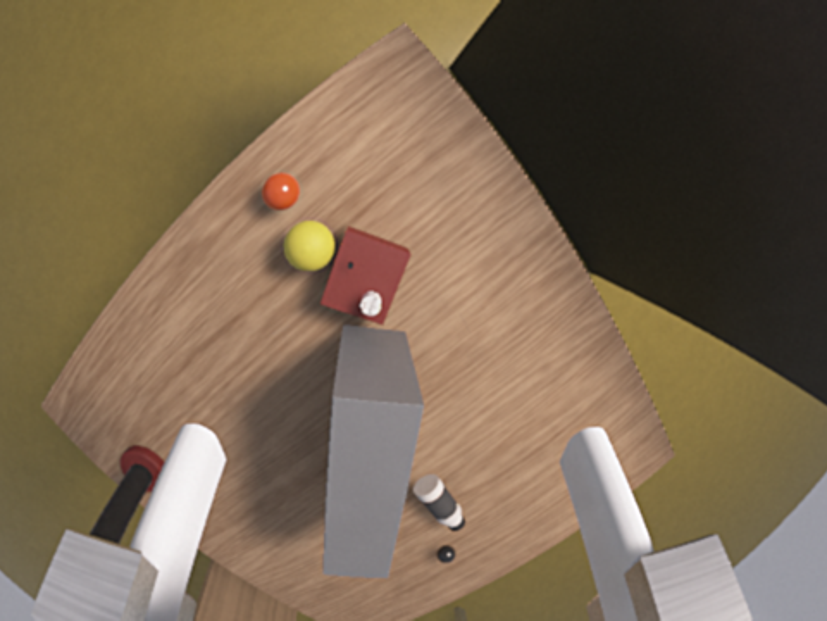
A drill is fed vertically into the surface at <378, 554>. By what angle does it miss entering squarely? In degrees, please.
0

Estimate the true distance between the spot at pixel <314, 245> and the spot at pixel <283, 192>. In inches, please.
2.7

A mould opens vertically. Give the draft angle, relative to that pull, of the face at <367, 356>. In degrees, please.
0

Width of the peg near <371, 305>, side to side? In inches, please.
0.8

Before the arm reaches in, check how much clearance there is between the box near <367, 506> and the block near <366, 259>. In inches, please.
0.8

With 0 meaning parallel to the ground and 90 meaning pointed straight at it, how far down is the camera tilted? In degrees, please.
71

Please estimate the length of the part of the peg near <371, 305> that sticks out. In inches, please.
0.7

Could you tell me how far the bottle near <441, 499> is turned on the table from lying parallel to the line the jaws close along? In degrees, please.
59

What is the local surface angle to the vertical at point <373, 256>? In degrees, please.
90

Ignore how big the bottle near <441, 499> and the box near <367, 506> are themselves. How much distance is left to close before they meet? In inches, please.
1.8

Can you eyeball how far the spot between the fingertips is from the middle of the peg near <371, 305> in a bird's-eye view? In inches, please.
2.5

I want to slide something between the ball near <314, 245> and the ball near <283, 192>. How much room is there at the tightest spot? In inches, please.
0.8

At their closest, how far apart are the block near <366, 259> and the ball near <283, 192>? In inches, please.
2.6

